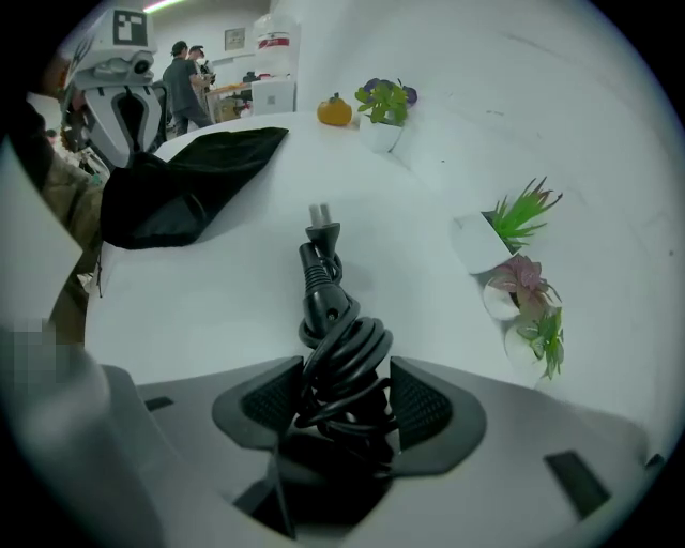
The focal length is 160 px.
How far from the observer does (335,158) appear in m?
0.26

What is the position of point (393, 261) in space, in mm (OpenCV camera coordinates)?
(55, -18, 176)

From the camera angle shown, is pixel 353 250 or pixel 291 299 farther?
pixel 353 250

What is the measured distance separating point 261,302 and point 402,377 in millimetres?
123

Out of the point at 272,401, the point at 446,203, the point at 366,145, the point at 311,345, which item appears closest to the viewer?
the point at 272,401

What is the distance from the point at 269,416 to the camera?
0.07m

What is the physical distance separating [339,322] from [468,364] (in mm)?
159

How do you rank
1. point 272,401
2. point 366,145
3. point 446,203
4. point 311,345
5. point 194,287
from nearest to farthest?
point 272,401 < point 311,345 < point 194,287 < point 446,203 < point 366,145

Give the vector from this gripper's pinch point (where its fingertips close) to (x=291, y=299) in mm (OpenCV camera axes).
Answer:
(-39, -34, 31)

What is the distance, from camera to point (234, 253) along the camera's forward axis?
0.14 meters

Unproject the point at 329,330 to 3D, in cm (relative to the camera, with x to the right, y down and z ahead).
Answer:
(-0.9, 3.3, 9.8)

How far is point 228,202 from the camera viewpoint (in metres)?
0.17

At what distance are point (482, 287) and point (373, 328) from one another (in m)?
0.19

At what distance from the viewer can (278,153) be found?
242 millimetres

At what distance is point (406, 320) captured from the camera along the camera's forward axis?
0.486 feet

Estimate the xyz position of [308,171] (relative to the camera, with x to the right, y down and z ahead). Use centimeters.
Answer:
(-5.6, -16.8, 22.6)

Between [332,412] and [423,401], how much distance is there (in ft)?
0.18

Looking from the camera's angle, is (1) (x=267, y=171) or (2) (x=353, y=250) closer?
(2) (x=353, y=250)

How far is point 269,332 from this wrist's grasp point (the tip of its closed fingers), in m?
0.06

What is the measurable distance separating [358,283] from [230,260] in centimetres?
13.0

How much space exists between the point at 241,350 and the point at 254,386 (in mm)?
65

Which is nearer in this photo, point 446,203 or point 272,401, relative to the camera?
point 272,401

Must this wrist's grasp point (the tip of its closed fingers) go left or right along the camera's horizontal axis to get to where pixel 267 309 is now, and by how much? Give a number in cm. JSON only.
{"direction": "left", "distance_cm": 5.9}

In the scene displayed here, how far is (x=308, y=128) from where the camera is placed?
31.9cm

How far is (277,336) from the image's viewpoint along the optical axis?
0.12 metres

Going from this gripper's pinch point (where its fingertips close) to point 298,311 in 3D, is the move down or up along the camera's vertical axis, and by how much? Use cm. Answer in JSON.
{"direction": "up", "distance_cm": 2.3}

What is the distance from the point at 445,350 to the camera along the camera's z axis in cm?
14.1
